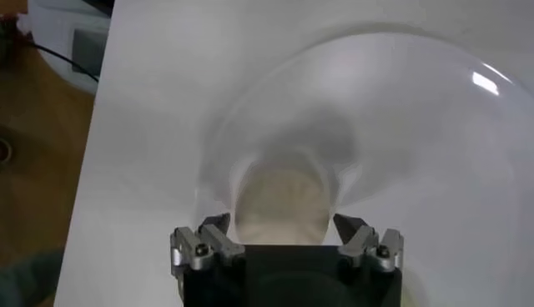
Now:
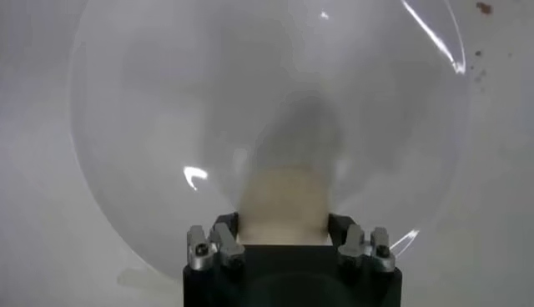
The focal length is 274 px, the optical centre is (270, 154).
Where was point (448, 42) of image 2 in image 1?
out of view
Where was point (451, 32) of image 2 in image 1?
out of view
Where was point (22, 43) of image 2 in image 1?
[154, 155]
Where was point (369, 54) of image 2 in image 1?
[470, 168]
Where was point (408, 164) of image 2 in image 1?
[516, 279]
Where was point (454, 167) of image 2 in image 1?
out of view
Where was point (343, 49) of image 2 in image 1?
[443, 163]
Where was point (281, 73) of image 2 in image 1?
[382, 185]
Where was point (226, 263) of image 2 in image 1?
on the gripper
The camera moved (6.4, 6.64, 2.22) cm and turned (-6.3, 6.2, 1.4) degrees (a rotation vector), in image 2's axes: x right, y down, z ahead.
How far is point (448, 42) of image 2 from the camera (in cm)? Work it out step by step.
Same point in image 1: out of view, so can't triangulate
Estimated depth ≈ 23.3 cm
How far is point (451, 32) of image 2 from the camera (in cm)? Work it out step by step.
Same point in image 1: out of view, so can't triangulate
Estimated depth ≈ 23.8 cm
